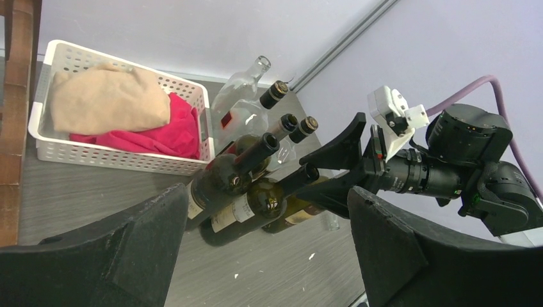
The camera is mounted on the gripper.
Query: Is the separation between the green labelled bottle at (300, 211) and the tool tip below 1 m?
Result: yes
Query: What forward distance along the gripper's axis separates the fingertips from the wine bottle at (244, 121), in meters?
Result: approximately 0.303 m
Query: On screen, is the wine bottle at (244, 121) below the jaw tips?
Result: no
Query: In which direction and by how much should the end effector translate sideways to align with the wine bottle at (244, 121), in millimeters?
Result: left: 48 mm
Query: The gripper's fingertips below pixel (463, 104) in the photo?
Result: yes
